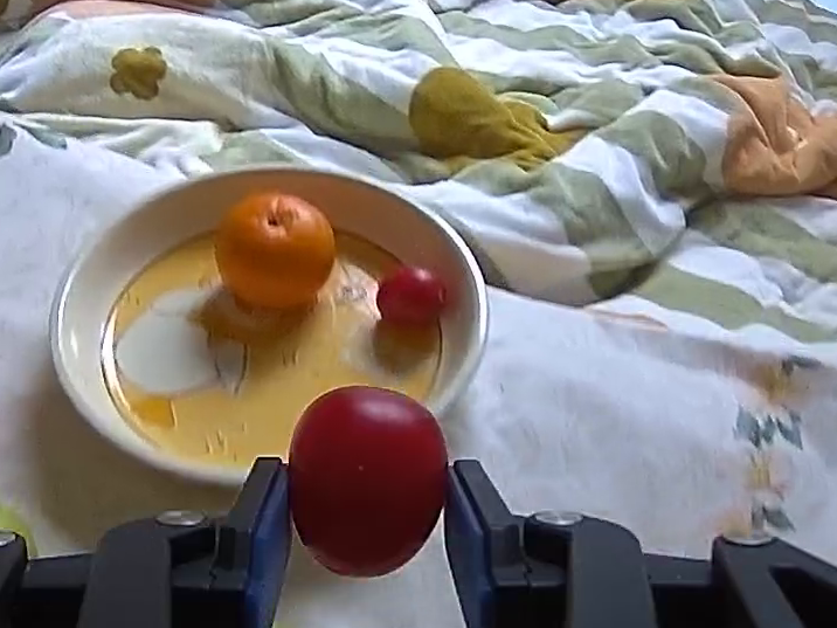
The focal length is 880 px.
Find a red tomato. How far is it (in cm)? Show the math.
Location: (365, 449)
Edges: (361, 575), (372, 387)
Apparent size = √((372 - 361)² + (575 - 387)²) = 188 px
True size ≈ 3.0 cm
Depth = focal length × true size / apparent size = 880 × 3.0 / 188 = 14.0 cm
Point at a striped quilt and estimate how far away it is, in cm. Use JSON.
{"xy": [651, 137], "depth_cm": 76.3}
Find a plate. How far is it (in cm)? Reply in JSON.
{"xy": [359, 206], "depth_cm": 44.8}
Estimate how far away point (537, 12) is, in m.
1.06
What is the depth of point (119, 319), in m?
0.41
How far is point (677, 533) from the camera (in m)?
0.33
